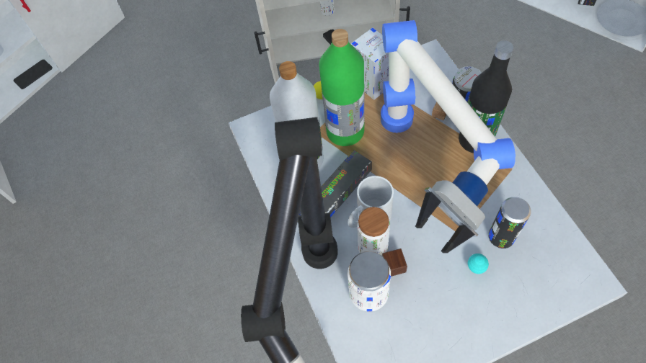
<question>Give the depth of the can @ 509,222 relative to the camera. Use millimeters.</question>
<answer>Along the camera's viewing axis, the can @ 509,222 is 1030 mm out.</answer>
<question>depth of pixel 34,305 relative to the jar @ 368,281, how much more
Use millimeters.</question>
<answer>Pixel 34,305 sits deeper in the scene than the jar @ 368,281, by 961 mm.</answer>
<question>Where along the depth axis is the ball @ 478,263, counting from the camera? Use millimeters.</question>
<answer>The camera is separated from the ball @ 478,263 by 1086 mm.</answer>
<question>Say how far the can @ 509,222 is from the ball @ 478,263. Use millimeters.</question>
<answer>A straight line from the can @ 509,222 to the ball @ 478,263 would be 109 mm long.</answer>
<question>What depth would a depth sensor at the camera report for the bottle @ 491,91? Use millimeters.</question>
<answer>Measured from the camera, the bottle @ 491,91 is 1070 mm away.</answer>
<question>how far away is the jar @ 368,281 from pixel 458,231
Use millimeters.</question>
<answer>Straight-line distance, pixel 458,231 to the jar @ 368,281: 187 mm.</answer>
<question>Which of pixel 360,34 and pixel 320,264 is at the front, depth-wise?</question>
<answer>From the camera's viewpoint, the closer of pixel 360,34 and pixel 320,264 is pixel 320,264.</answer>
